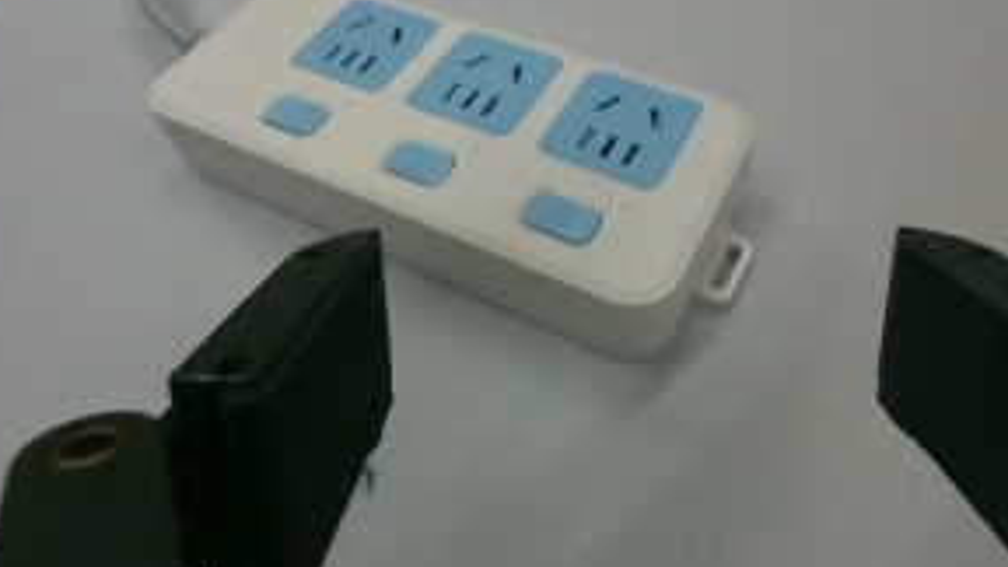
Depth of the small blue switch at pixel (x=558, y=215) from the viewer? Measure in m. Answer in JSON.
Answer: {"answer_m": 0.184}
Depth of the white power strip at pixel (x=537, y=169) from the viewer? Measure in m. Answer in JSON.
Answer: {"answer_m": 0.193}
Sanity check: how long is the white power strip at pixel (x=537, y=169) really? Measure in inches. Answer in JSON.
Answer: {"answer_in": 7.0}
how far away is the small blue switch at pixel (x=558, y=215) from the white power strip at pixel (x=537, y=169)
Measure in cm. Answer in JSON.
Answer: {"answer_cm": 1.6}
